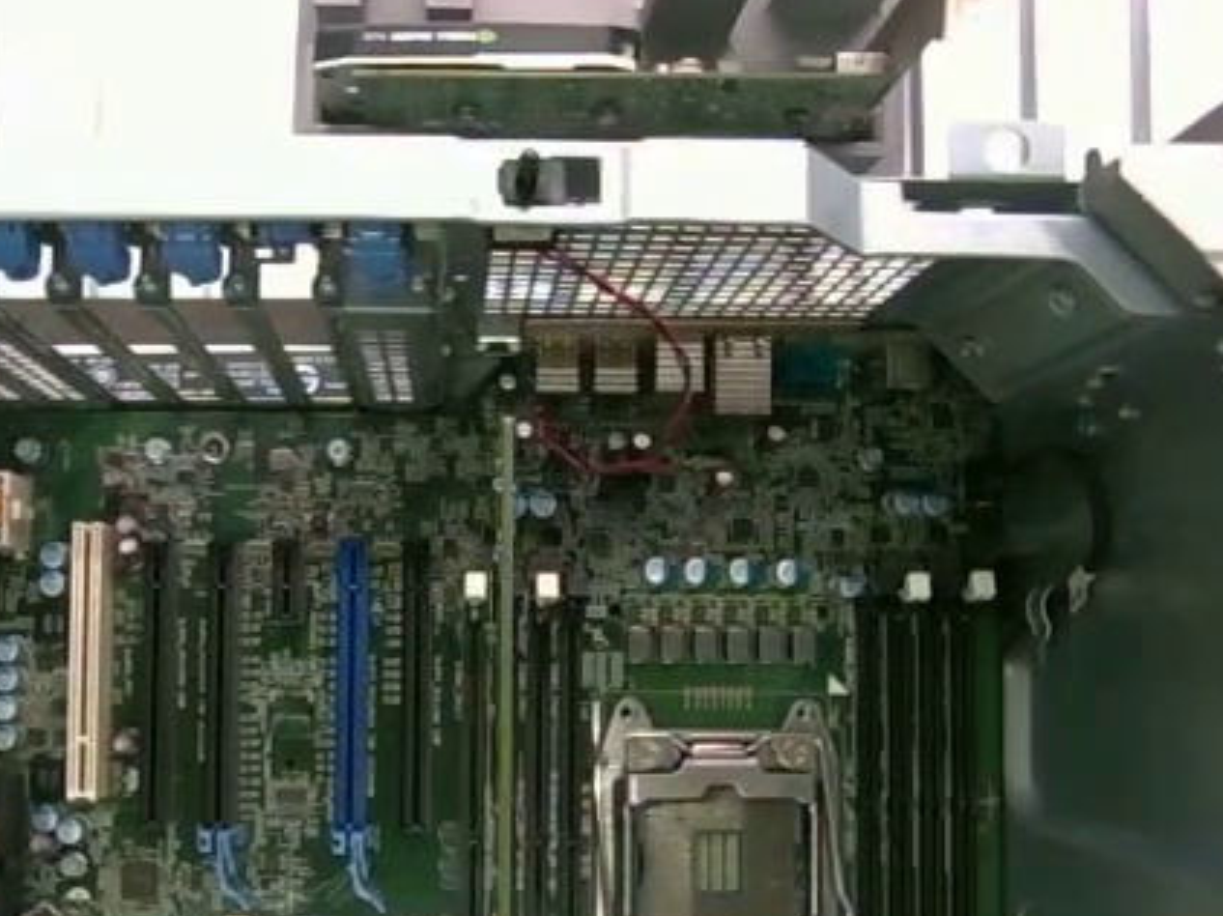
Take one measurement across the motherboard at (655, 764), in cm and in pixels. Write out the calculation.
Actual size ≈ 30.5 cm
Edge pixels: (27, 772), (998, 761)
Apparent size = √((998 − 27)² + (772 − 761)²) = 971 px
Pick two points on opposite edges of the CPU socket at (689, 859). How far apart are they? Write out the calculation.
Actual size ≈ 7.7 cm
Edge pixels: (594, 863), (838, 854)
Apparent size = √((838 − 594)² + (863 − 854)²) = 244 px
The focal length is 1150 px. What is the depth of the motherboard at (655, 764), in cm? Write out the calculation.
Depth = focal length × actual size / apparent size = 1150 × 30.5 / 971 = 36.1 cm
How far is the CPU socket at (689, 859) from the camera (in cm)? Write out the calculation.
Depth = focal length × actual size / apparent size = 1150 × 7.7 / 244 = 36.3 cm
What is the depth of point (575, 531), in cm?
36.3
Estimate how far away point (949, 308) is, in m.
0.295
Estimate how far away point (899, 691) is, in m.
0.359
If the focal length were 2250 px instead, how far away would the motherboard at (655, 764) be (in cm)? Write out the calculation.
Depth = focal length × actual size / apparent size = 2250 × 30.5 / 971 = 70.7 cm
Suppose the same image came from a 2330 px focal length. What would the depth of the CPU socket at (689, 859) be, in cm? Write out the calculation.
Depth = focal length × actual size / apparent size = 2330 × 7.7 / 244 = 73.5 cm
